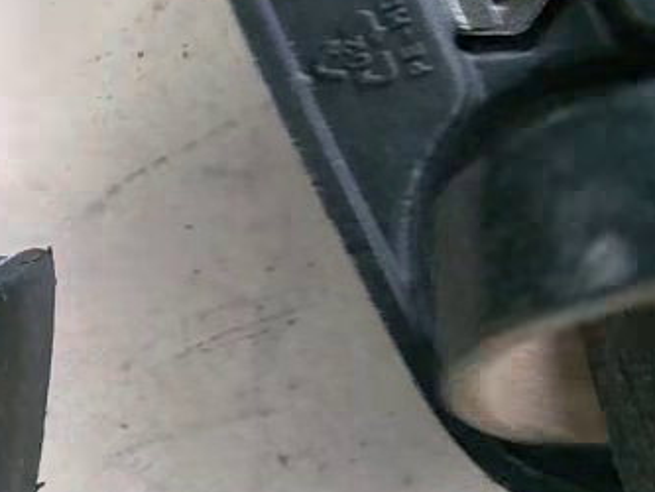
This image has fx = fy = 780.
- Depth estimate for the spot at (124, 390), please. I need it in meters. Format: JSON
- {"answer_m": 0.139}
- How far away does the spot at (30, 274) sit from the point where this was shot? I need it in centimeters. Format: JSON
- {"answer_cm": 8.9}
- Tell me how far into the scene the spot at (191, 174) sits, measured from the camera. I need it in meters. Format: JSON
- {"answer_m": 0.142}
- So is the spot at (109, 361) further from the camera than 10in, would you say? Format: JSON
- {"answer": false}
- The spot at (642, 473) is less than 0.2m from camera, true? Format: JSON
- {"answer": true}
